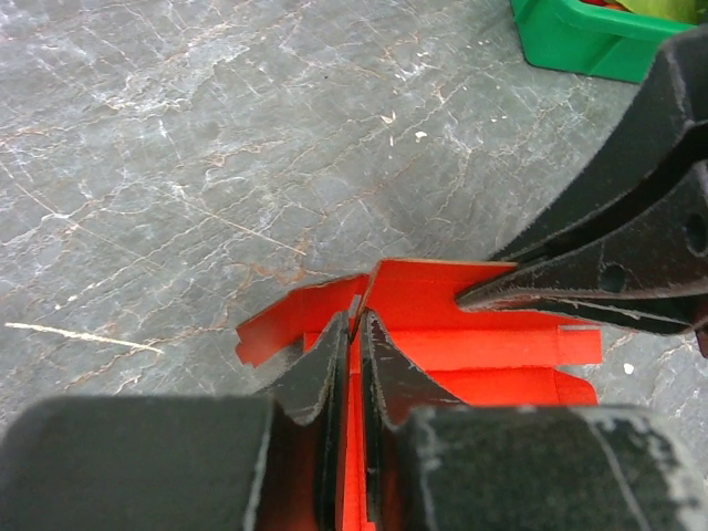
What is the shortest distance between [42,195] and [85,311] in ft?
0.22

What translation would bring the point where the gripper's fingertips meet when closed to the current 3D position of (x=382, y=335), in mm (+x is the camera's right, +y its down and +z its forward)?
(8, 0, -30)

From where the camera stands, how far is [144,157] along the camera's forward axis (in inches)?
9.56

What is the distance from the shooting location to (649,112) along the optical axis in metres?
0.09

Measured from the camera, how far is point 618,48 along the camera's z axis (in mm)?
329

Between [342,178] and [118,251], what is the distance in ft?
0.43

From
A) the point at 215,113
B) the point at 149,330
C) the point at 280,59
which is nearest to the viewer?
the point at 149,330

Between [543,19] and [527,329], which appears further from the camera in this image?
[543,19]

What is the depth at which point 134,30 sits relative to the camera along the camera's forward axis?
0.27 meters

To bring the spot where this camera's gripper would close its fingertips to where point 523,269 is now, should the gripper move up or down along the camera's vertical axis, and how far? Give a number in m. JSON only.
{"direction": "up", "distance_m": 0.019}

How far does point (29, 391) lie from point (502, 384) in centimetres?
22.9

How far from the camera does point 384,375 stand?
0.302 feet

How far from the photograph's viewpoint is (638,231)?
3.95 inches

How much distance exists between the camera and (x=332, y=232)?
0.26m

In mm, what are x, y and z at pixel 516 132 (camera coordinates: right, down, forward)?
(116, -100, 322)

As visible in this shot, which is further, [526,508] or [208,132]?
[208,132]

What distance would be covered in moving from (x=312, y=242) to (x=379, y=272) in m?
0.11

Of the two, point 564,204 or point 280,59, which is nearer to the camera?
point 564,204

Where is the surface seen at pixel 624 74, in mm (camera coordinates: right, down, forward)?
(223, -162, 363)

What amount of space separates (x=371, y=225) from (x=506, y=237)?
92 millimetres

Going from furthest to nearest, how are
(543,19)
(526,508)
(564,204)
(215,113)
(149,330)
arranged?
(543,19), (215,113), (149,330), (564,204), (526,508)

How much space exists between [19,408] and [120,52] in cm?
20.7

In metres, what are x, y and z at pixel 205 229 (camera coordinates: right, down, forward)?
(-0.085, -0.020, 0.237)

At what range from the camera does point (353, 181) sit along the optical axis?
0.27 metres

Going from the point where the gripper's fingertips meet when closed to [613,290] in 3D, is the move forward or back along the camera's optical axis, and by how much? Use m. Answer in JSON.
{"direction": "back", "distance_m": 0.038}

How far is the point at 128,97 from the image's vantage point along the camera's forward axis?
0.25 m

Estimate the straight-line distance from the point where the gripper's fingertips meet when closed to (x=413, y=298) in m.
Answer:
0.04
